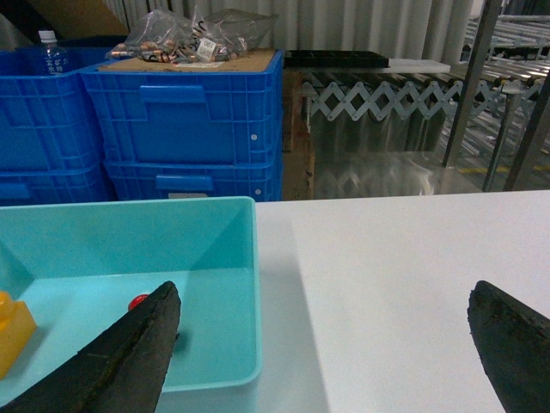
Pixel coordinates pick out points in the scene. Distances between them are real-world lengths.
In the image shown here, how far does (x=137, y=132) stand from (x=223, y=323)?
40.1 centimetres

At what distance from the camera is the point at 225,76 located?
1.787 ft

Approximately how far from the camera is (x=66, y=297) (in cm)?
39.5

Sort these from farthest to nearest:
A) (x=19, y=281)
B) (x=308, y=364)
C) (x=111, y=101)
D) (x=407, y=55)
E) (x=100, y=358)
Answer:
(x=407, y=55) > (x=111, y=101) > (x=19, y=281) > (x=308, y=364) > (x=100, y=358)

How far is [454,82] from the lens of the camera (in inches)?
57.37

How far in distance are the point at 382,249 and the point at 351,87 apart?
3.622 feet

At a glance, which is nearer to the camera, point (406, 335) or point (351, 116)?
point (406, 335)

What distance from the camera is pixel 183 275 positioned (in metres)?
0.423

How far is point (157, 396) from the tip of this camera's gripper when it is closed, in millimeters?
48

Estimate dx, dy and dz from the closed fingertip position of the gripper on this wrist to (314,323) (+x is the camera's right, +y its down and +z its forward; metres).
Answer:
(0.029, 0.094, 0.272)

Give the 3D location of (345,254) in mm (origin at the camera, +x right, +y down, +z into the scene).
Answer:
(91, 53, 480)

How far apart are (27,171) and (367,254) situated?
0.588 meters

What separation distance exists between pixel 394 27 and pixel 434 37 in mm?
242

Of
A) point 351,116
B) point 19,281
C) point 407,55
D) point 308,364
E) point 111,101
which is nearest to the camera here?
point 308,364

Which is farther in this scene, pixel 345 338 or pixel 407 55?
pixel 407 55

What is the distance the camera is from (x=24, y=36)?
127.0 cm

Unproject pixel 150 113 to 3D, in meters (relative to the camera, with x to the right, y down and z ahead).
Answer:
(-0.218, -0.174, 0.581)

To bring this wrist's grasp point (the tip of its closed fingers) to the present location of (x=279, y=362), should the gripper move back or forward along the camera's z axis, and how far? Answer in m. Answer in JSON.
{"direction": "forward", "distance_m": 0.230}

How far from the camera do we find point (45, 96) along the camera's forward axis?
53.3cm

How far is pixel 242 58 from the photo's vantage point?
2.542 ft

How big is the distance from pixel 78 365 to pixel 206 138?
0.565 meters

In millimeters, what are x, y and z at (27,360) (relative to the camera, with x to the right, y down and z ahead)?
(-236, 135, 322)

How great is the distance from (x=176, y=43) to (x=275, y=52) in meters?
0.235

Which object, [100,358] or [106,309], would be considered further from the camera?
[106,309]

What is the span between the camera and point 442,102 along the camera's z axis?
1478 millimetres

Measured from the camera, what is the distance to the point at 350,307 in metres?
0.395

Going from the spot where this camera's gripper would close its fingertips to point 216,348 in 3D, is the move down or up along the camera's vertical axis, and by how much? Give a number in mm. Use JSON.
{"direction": "down", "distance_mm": 106}
